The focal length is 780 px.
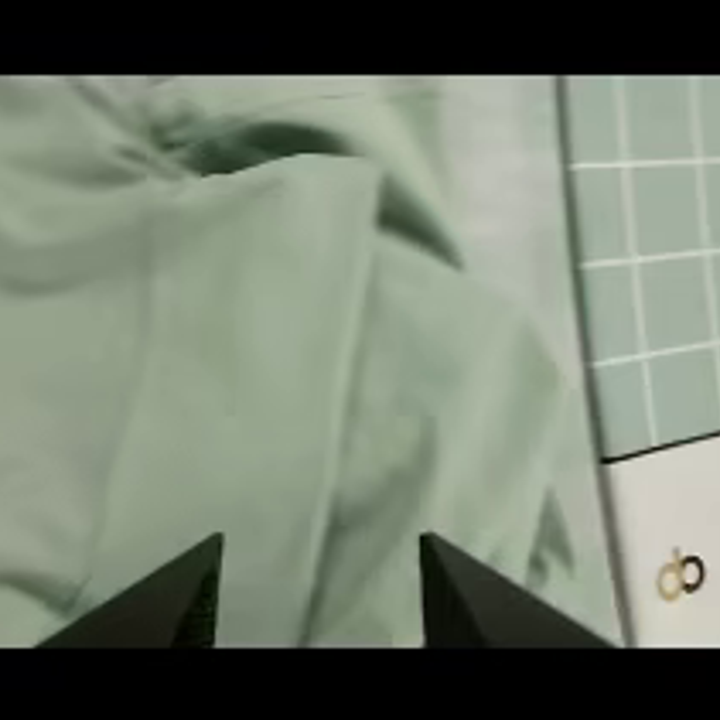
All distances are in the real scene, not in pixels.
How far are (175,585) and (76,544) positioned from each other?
165 millimetres

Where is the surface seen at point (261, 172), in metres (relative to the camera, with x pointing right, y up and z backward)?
(-0.042, 0.079, -0.331)

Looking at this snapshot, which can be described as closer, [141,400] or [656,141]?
[141,400]

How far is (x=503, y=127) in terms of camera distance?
399mm

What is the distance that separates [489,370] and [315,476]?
0.103 meters

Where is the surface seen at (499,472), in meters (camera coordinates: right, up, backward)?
(0.066, -0.053, -0.369)

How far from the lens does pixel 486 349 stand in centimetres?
37.6

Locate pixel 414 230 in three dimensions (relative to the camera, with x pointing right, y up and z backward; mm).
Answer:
(25, 61, -372)

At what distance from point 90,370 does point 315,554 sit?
0.119 metres

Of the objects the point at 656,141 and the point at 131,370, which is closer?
the point at 131,370

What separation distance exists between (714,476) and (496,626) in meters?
0.331

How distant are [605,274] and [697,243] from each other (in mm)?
65

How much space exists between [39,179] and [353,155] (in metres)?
0.136

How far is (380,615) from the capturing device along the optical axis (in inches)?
13.25

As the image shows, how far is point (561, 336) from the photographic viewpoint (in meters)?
0.400

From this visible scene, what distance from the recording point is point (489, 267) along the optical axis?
38.8 cm

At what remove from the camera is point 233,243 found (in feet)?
1.065

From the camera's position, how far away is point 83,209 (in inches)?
12.13

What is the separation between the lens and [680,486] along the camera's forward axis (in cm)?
41.8

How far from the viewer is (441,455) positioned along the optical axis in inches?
14.05
